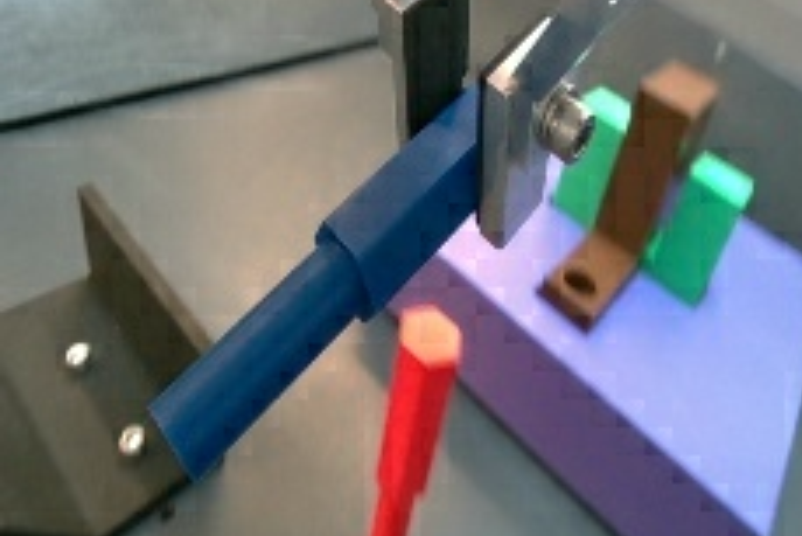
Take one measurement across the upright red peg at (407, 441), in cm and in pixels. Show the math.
Actual size ~ 1.9 cm
Edge pixels: (384, 438), (436, 446)
Size in the image = sqrt((436 - 384)**2 + (446 - 438)**2) = 53 px
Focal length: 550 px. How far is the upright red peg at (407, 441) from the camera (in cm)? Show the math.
Distance from the camera = focal length * actual size / size in the image = 550 * 1.9 / 53 = 19.7 cm
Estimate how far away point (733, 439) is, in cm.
25.6
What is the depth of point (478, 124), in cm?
13.6
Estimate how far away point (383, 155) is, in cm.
46.3
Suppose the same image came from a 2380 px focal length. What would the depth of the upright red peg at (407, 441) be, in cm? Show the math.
Distance from the camera = focal length * actual size / size in the image = 2380 * 1.9 / 53 = 85.3 cm
